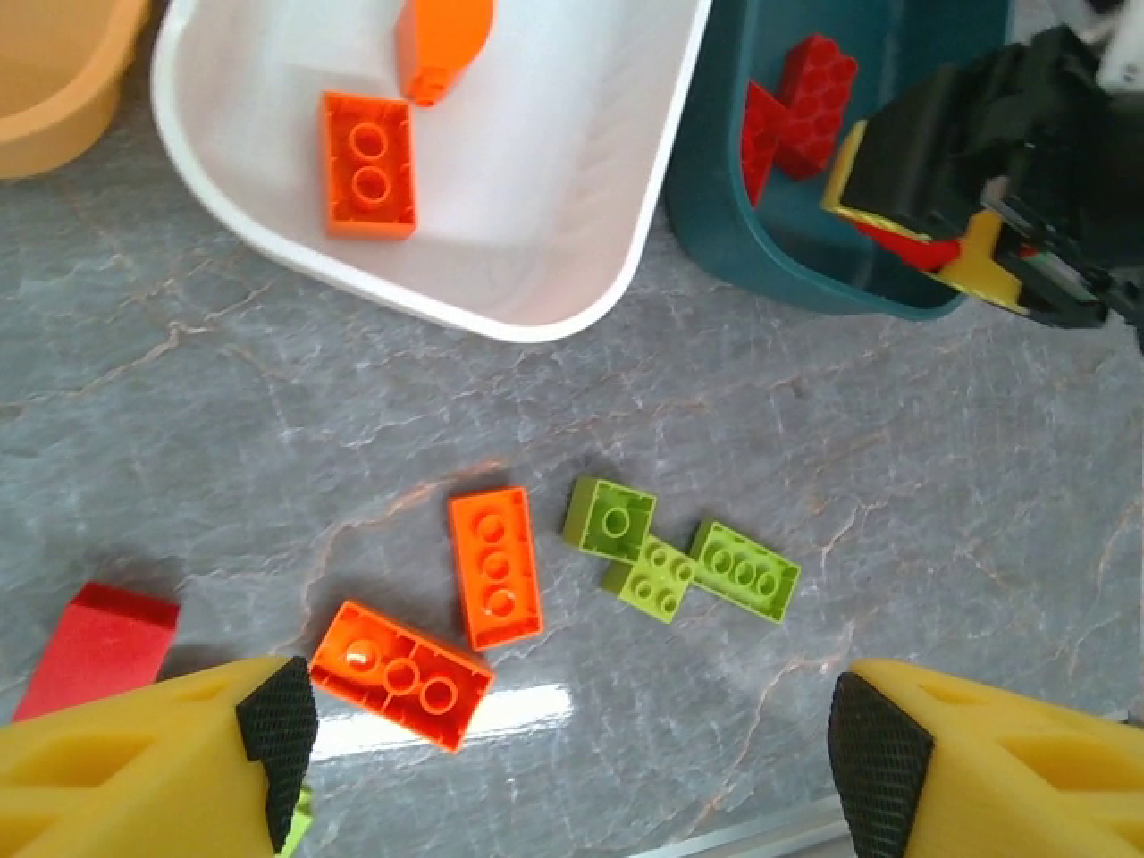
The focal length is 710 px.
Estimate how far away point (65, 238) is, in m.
0.237
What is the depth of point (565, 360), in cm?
32.1
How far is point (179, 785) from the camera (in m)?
0.064
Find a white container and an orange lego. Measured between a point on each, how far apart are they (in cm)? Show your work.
White container: pixel (590, 295), depth ~ 26.0 cm
Orange lego: pixel (369, 161), depth ~ 25.8 cm
Offset across the image ~ 9.5 cm
Depth offset = 26.0 - 25.8 = 0.2 cm
Total distance = sqrt(offset across the image**2 + depth offset**2) = sqrt(9.5**2 + 0.2**2) = 9.5 cm
